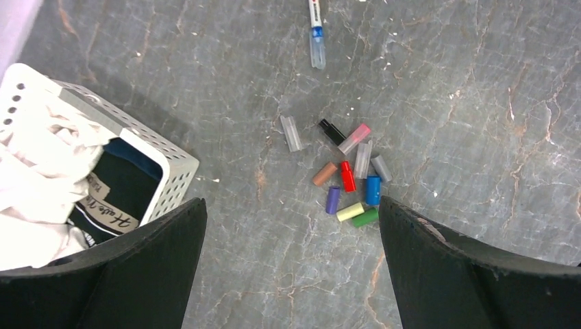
> How far is the spot at pixel [366, 127] away from the spot at pixel [536, 79] in cm? No need to be exact. Format: JSON
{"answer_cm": 18}
> Need depth of the spot at pixel [536, 79] from the camera. Measure in cm. No need to be exact. Format: JSON
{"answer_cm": 30}
> Determine whether the spot at pixel [480, 112] is located at a distance greater than 21 centimeters from the camera. Format: JSON
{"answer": true}
> Please identify which of the spot at pixel [440, 77] and the spot at pixel [325, 284] is nearest the camera. Format: JSON
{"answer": "spot at pixel [440, 77]"}
> I'm trying to figure out if the spot at pixel [140, 230] or the spot at pixel [301, 167] is closer to the camera. Which? Format: JSON
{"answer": "spot at pixel [140, 230]"}
> For this image, determine the depth of the spot at pixel [366, 127]. Measure in cm. No need to be exact. Format: JSON
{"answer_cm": 32}
> Compute the norm of the vector from the spot at pixel [140, 230] to the spot at pixel [480, 112]. Measure in cm. No need to be exact. Format: JSON
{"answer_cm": 33}
